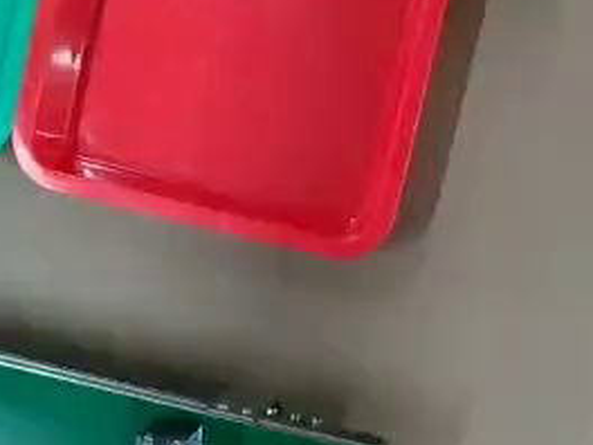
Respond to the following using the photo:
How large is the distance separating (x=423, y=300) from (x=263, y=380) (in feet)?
0.411

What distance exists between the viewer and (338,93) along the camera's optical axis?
1.954 ft

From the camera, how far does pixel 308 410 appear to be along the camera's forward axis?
60.7cm

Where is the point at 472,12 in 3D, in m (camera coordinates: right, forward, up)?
(0.119, 0.580, 0.141)

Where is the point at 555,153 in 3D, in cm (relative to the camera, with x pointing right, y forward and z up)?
(17.5, 57.1, 4.6)

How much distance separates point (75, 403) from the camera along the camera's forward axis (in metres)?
0.570

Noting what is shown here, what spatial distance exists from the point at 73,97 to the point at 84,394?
205 mm

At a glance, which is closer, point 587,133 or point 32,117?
point 587,133

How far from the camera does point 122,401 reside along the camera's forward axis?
22.20 inches

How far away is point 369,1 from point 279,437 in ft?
0.959

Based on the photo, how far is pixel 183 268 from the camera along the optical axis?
622mm

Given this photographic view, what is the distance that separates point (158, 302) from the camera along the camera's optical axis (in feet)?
2.055

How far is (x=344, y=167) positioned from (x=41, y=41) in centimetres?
21.6

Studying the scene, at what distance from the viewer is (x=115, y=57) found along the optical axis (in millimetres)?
627

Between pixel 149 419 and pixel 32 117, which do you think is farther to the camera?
pixel 32 117

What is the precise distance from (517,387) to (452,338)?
5.6cm

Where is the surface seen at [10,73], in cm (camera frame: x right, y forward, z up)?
(-18.9, 61.7, 9.9)

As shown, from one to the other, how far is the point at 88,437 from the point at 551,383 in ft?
1.001

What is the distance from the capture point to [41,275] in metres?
0.642

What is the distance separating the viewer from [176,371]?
0.625 metres

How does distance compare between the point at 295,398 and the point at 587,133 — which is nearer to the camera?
the point at 587,133
